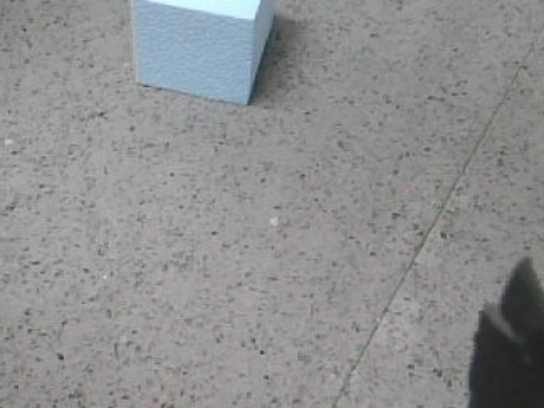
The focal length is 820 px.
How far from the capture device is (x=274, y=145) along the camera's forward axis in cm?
40.4

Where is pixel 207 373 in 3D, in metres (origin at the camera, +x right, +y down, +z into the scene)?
(-0.026, 0.068, 0.335)

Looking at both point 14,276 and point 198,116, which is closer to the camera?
point 14,276

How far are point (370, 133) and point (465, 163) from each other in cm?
4.8

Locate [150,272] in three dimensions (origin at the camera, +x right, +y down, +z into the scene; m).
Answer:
(-0.053, 0.030, 0.358)

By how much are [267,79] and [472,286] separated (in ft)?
0.478

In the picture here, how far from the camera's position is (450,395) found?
34.1cm

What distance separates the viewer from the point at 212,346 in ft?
1.120

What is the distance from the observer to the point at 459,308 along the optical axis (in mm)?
363

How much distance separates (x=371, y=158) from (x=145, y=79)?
0.393 ft

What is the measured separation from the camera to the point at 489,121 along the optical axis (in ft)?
1.396

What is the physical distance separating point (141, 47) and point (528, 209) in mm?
197

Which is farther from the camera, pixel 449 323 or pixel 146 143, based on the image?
pixel 146 143

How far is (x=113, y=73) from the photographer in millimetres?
421

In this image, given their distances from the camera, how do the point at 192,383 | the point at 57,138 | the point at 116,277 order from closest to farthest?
the point at 192,383 → the point at 116,277 → the point at 57,138

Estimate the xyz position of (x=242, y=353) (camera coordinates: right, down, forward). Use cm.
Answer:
(-1.2, 6.1, 34.1)

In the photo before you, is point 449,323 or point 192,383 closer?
point 192,383

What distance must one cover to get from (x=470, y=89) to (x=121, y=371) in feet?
0.759

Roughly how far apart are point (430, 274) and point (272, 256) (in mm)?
69

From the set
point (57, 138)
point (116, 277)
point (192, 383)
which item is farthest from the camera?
point (57, 138)

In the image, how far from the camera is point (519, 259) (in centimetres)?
37.9

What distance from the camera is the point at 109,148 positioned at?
39.3 centimetres

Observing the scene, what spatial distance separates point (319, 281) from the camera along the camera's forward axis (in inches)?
14.32
